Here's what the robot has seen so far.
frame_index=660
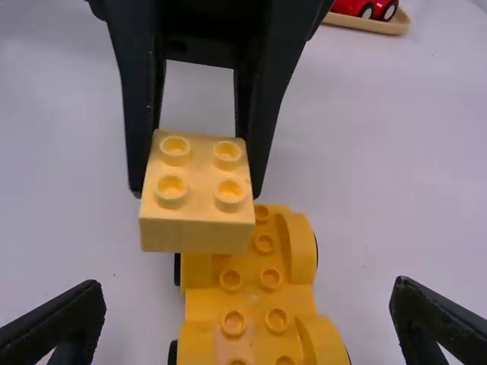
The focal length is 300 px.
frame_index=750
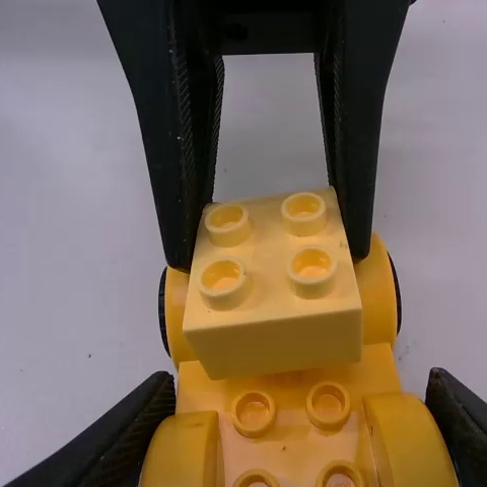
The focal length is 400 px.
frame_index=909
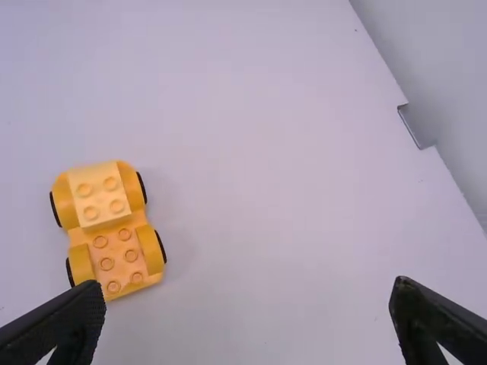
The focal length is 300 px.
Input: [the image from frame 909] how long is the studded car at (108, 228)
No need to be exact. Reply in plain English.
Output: around 90mm
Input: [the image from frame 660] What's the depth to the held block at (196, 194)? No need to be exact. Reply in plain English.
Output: About 87mm from the camera.
